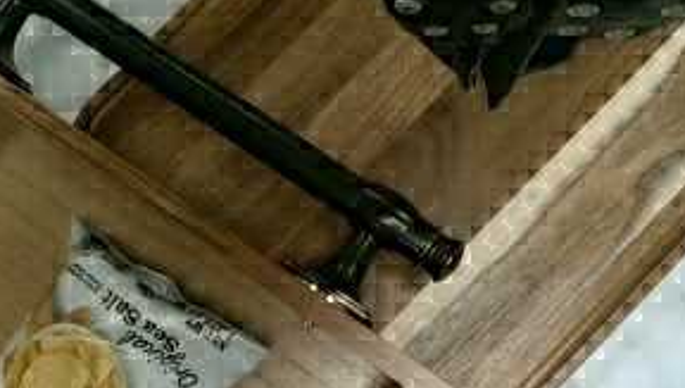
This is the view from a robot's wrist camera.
How far are pixel (531,239) and pixel (336,322) from each other, in meters? Answer in JSON.
=> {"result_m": 0.155}
Estimate depth: pixel (488,320). Use meters. Answer in JSON.
=> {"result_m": 0.415}
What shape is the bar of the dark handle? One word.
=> Cylindrical
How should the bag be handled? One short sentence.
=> Grip it gently by an edge so the contents don't get crushed.
What's the length of the vector from pixel (236,17) to the black bar handle located at (215,101), in meters? Answer in JSON.
=> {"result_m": 0.105}
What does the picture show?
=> A dark metal bar handle on a wooden surface, with a bag of sea salt chips at the lower left, more wood behind it and a dark, spotted object at the top.
Where along the depth axis is the black bar handle located at (215,101), counting from the camera, in meters? Answer in JSON.
=> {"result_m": 0.370}
